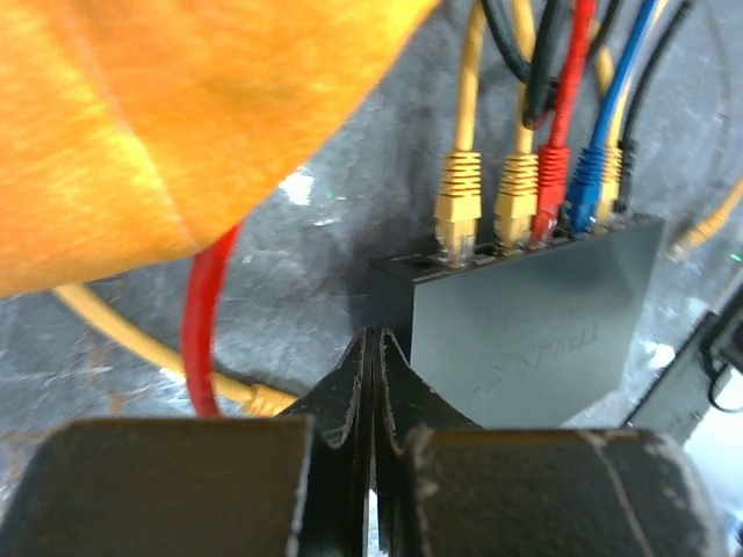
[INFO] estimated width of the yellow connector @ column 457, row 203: 1.5 centimetres.
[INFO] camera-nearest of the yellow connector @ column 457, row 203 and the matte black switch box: The yellow connector.
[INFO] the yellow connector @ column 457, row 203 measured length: 3.8 centimetres.
